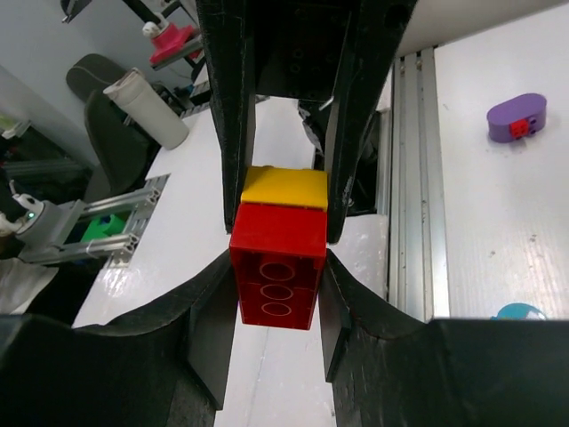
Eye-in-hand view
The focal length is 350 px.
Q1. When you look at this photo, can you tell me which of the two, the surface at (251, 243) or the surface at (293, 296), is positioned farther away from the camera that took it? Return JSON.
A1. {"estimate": "surface at (293, 296)"}

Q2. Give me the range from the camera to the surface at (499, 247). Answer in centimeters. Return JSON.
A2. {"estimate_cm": 36}

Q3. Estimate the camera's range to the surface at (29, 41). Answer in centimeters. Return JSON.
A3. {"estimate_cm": 227}

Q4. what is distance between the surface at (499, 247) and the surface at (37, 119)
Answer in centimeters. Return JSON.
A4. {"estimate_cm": 309}

